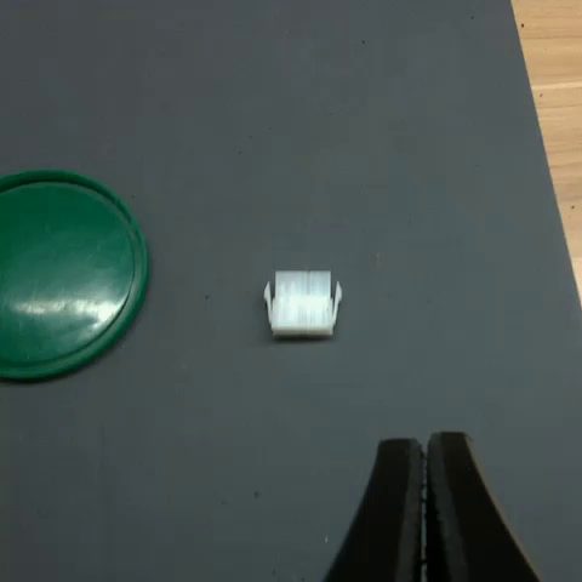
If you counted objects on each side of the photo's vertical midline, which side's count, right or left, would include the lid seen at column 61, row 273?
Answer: Left
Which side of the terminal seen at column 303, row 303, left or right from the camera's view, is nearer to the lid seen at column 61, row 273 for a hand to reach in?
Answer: Left
